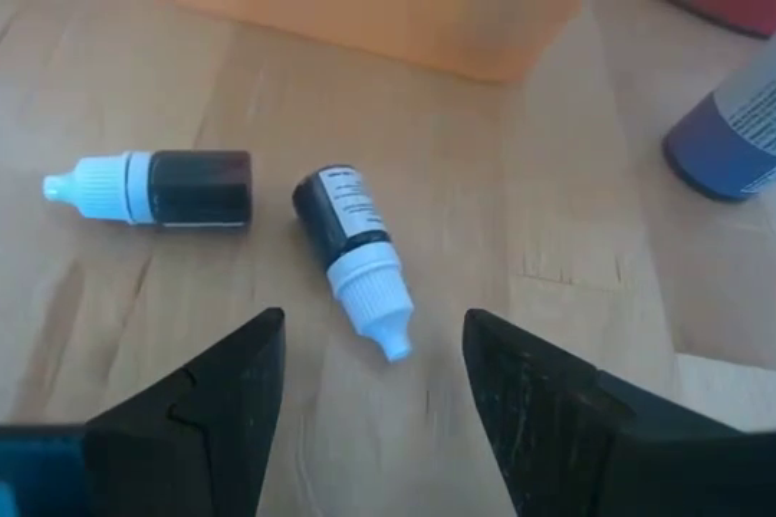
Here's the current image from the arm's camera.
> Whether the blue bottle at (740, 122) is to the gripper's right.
Yep.
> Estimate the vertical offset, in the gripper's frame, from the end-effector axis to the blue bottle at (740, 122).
Up 45mm.
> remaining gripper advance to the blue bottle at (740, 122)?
47mm.
